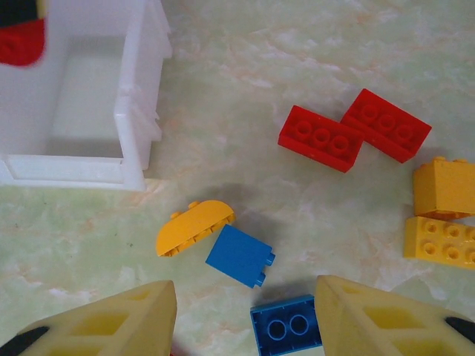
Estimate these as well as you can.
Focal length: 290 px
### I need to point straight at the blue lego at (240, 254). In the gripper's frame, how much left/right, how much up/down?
Left 0.1 cm; down 6.4 cm.

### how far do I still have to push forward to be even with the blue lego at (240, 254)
9.6 cm.

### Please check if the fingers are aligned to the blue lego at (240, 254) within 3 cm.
No.

